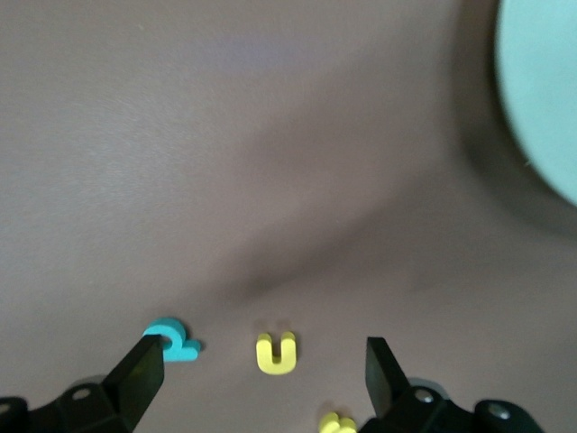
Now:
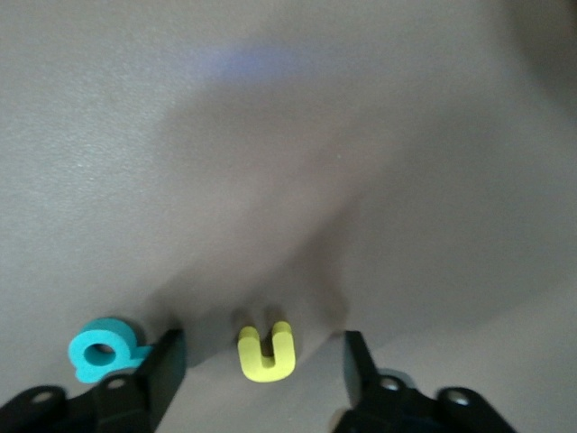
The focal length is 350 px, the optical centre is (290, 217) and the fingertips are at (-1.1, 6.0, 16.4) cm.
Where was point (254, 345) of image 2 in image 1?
[267, 347]
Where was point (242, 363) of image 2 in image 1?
[258, 359]
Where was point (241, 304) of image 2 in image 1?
[261, 316]
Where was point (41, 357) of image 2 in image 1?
[121, 341]
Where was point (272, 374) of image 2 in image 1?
[279, 369]
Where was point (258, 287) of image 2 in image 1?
[274, 305]
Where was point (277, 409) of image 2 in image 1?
[280, 397]
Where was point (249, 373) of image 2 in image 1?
[262, 367]
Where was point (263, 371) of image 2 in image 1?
[273, 366]
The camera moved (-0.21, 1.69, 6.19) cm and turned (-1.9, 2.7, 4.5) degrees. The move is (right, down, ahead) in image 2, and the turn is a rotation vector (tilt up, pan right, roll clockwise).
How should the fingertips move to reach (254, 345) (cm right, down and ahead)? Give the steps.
Match in image 1: (267, 347)
Lens distortion: small
Without the rotation = (267, 347) rotated by (1.9, -2.7, -4.5) degrees = (261, 336)
Shift in y = 336 - 345 = -9 px, too small to triangulate
Estimated depth ~ 14.5 cm
Right of the camera = (x - centre x) * depth / focal length = (254 - 290) * 14.5 / 350 = -1.5 cm
Down from the camera = (y - centre y) * depth / focal length = (345 - 217) * 14.5 / 350 = 5.3 cm
From the fingertips = (right, down, depth) - fingertips = (-1.5, 5.3, 14.5) - (-1.1, 6.0, 16.4) = (-0.4, -0.7, -1.9) cm
If I closed now, would that point be between the fingertips? yes
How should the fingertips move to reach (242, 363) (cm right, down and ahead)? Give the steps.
Match in image 1: (258, 359)
Lens distortion: small, but the point shifts too little to triangulate reliably
Estimated depth ~ 14.6 cm
Right of the camera = (x - centre x) * depth / focal length = (242 - 290) * 14.6 / 350 = -2.0 cm
Down from the camera = (y - centre y) * depth / focal length = (363 - 217) * 14.6 / 350 = 6.1 cm
From the fingertips = (right, down, depth) - fingertips = (-2.0, 6.1, 14.6) - (-1.1, 6.0, 16.4) = (-0.9, 0.1, -1.8) cm
If I closed now, would that point be between the fingertips? yes
